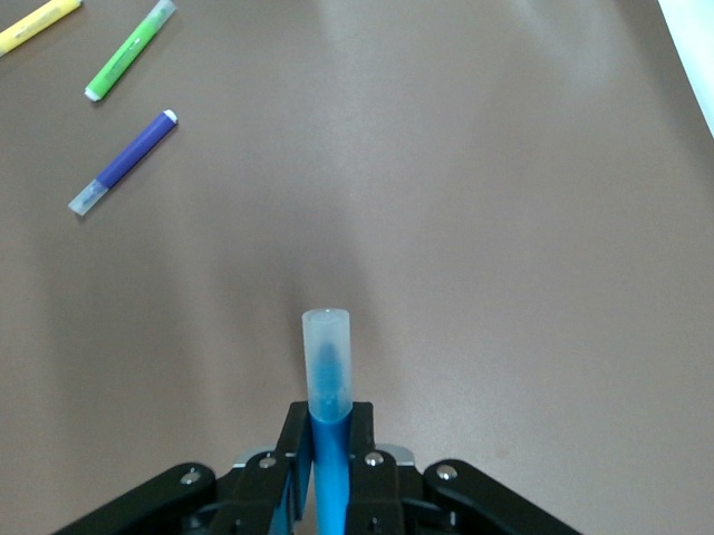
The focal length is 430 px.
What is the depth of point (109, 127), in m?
0.429
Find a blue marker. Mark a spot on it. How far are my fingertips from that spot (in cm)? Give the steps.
Where the fingertips would meet: at (331, 426), depth ≈ 16.4 cm
Blue marker: at (167, 119), depth ≈ 41.5 cm
Forward = object depth - fingertip depth = 41.5 - 16.4 = 25.1 cm
Right of the fingertips ≈ -17.5 cm
Down from the fingertips ≈ -20.4 cm
Distance = √(forward² + right² + down²) = √(25.1² + (-17.5)² + (-20.4)²) = 36.8 cm
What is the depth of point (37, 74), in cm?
44.6
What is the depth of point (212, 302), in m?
0.387
